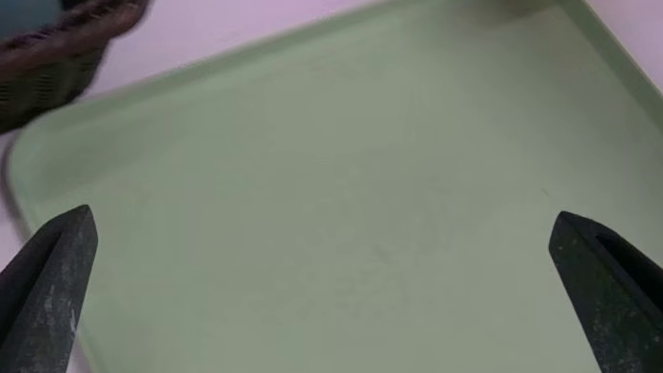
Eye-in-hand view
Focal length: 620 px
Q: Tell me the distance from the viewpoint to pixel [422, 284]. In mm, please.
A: Somewhere near 330 mm.
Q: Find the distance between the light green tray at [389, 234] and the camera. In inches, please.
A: About 13.4 in from the camera.
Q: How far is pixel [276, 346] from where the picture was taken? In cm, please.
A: It's roughly 29.7 cm from the lens.
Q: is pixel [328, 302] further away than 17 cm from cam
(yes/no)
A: Yes
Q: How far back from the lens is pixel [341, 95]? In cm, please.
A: It's roughly 37.6 cm from the lens.
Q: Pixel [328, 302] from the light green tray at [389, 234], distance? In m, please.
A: Roughly 0.053 m.
